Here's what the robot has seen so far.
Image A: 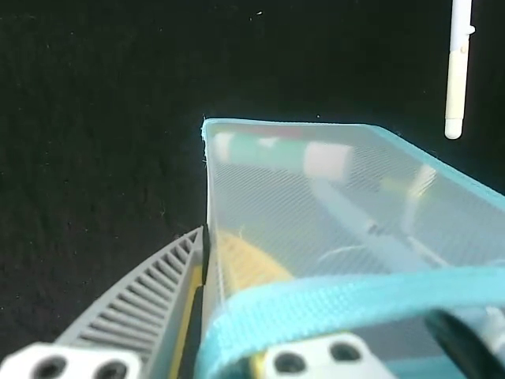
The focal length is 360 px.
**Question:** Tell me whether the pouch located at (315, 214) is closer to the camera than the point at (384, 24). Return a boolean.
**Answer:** true

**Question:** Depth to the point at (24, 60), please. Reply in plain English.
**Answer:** The distance between the lens and the point at (24, 60) is 10.0 inches.

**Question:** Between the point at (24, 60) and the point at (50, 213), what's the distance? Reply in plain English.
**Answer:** The direct distance between the point at (24, 60) and the point at (50, 213) works out to 4.4 inches.

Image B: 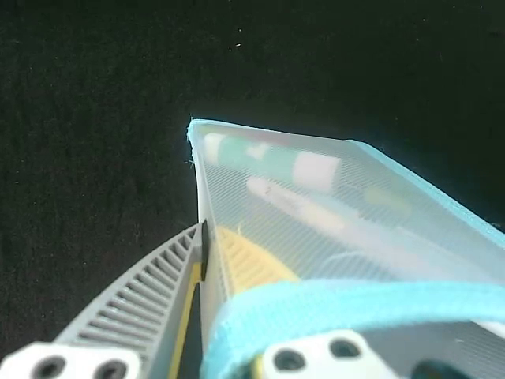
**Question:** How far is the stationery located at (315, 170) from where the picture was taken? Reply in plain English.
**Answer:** From where the picture was taken, the stationery located at (315, 170) is about 8.4 inches away.

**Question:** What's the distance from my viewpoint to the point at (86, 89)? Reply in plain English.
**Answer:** The image puts the point at (86, 89) at a depth of 8.9 inches.

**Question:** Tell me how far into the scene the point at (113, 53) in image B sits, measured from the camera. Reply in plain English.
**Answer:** The camera sees the point at (113, 53) in image B at a depth of 8.9 inches.

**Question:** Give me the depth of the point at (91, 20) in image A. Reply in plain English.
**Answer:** The image puts the point at (91, 20) in image A at a depth of 9.9 inches.

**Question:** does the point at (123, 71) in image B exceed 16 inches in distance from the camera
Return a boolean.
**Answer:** false

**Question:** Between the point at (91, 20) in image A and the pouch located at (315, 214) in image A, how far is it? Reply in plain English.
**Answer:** The vector from the pouch located at (315, 214) in image A to the point at (91, 20) in image A has a length of 8.0 inches.

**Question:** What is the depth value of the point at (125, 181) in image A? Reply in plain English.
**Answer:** Judging by eye, the point at (125, 181) in image A is 10.5 inches from the camera.

